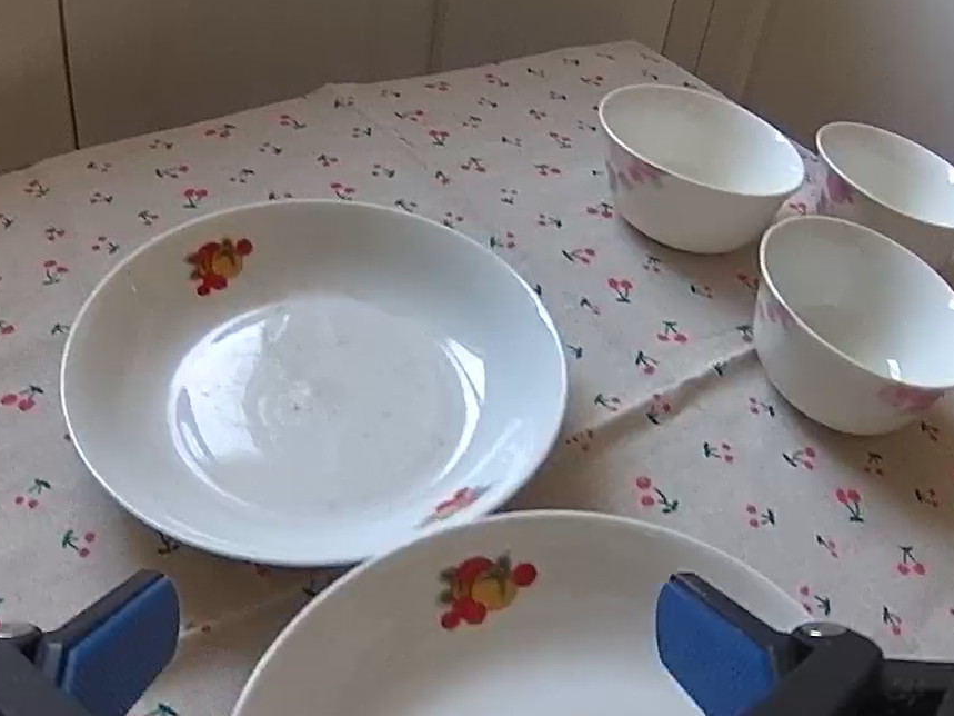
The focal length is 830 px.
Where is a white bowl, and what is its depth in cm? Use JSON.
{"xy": [672, 194], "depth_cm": 37.0}
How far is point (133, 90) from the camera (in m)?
0.659
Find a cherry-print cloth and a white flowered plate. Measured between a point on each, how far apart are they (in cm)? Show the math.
Cherry-print cloth: pixel (906, 540), depth ≈ 29.0 cm
White flowered plate: pixel (308, 385), depth ≈ 32.0 cm
Offset across the image ≈ 24.8 cm
Depth offset = 32.0 - 29.0 = 3.0 cm
Total distance = √(offset across the image² + depth offset²) = √(24.8² + 3.0²) = 25.0 cm
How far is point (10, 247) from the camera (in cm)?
36.4
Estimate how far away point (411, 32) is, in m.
0.789
